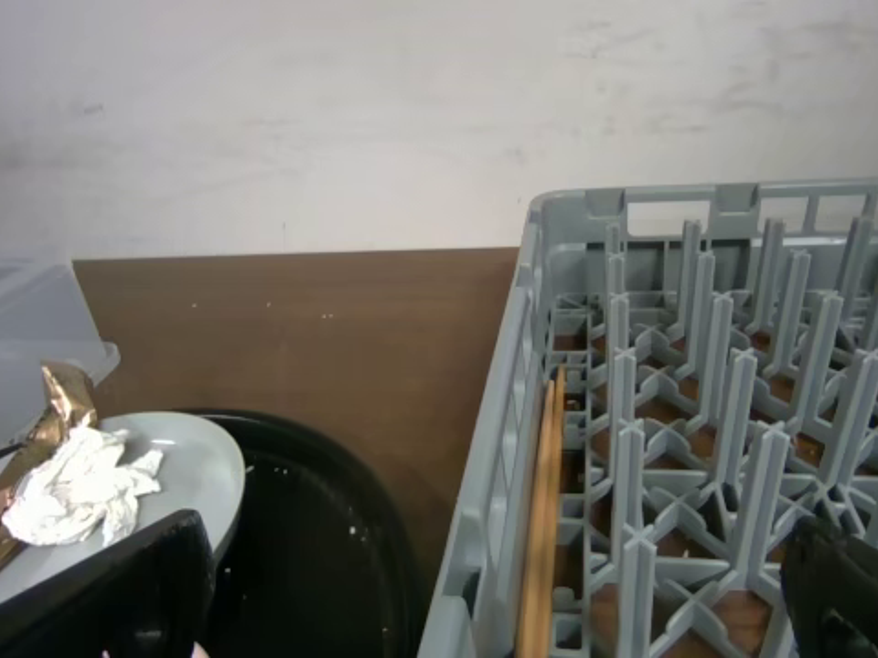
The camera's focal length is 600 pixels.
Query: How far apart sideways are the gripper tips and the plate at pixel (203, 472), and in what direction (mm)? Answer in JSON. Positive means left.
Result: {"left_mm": 169}
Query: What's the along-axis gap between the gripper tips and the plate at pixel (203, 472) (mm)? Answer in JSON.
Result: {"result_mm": 207}
